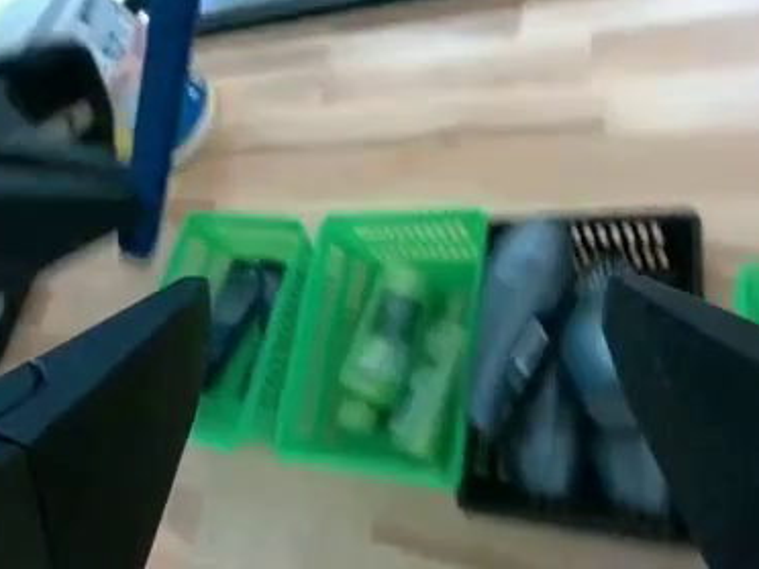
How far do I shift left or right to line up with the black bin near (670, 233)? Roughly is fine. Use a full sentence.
Measured left/right from the fingertips, the black bin near (670, 233) sits 147 millimeters right.

